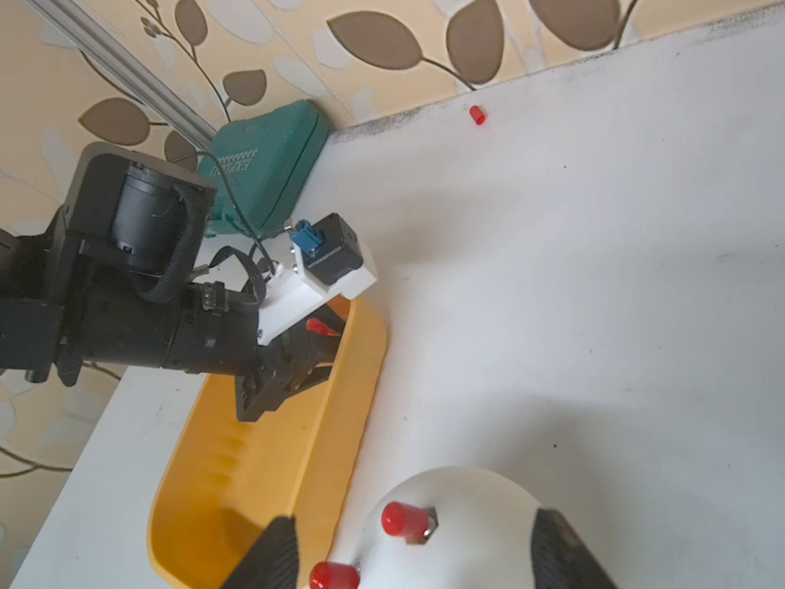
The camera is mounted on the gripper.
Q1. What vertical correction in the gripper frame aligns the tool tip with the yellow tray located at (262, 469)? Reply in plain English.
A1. The gripper's vertical error to the yellow tray located at (262, 469), expressed in its own frame, is 23.8 centimetres down.

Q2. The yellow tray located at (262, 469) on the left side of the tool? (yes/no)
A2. yes

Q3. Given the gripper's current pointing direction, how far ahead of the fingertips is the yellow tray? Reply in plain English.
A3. To be level with the yellow tray, the gripper must still advance 23.7 centimetres.

